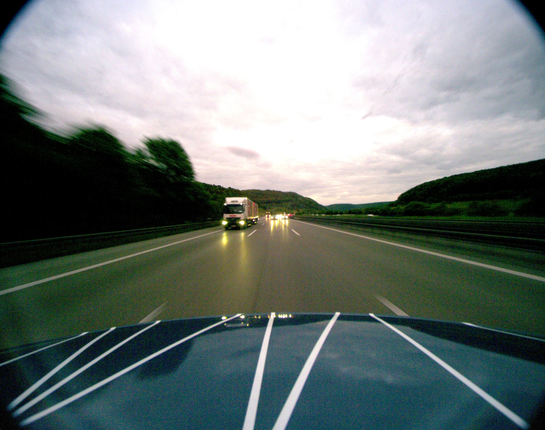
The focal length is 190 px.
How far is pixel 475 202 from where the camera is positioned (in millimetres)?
79947

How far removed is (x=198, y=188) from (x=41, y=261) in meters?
26.3

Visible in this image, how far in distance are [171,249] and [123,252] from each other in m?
2.14

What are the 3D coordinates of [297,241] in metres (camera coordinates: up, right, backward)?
(-1.55, 1.48, -11.98)

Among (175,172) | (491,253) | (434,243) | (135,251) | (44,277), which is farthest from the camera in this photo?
(175,172)

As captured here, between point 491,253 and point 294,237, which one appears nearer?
point 491,253

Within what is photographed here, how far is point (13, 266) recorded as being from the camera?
6776 mm

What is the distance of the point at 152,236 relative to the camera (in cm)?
1762

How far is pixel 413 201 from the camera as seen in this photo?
248 feet

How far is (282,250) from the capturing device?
8.67m

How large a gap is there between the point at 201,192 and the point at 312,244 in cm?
2823

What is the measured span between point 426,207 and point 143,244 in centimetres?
9085

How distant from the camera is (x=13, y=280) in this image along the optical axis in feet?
17.8

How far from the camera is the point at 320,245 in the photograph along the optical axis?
1027 cm

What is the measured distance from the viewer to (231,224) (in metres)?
21.1

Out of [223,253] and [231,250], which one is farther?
[231,250]

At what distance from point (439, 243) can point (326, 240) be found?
5332 mm

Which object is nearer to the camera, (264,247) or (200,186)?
(264,247)

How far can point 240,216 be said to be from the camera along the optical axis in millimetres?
20943

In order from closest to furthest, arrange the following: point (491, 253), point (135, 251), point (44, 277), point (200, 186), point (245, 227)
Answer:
point (44, 277), point (491, 253), point (135, 251), point (245, 227), point (200, 186)

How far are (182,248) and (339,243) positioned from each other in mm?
8518

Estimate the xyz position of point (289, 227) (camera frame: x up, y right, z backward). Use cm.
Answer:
(-134, 204, -2452)

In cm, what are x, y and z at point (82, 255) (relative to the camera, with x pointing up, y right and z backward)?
(-176, -879, -881)
